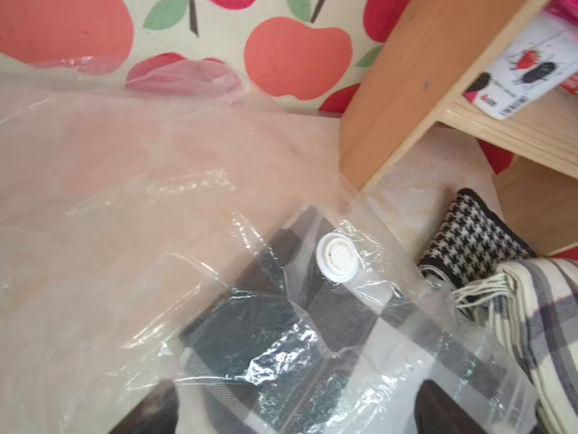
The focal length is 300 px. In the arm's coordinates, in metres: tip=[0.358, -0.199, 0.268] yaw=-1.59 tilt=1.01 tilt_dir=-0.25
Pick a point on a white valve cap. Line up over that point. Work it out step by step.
White valve cap: pixel (338, 273)
Where the gripper would land: (216, 399)
Offset right in the image ≈ 0.122 m
Offset up in the image ≈ 0.124 m
Image right, in the arm's axes = (cos(yaw), sin(yaw)) = (cos(-1.59), sin(-1.59)) = (-0.019, -1.000)
Image up, in the arm's axes = (-sin(yaw), cos(yaw)) = (1.000, -0.019)
Move = offset right × image right + offset up × image up = 0.122 × (-0.019, -1.000) + 0.124 × (1.000, -0.019) = (0.122, -0.124) m
Goal = tip + move = (0.358, -0.199) + (0.122, -0.124) = (0.480, -0.323) m
Length of the move = √(0.122² + (-0.124)²) = 0.174 m
Already lined up (within 0.02 m)? 0.174 ≥ 0.02, so no
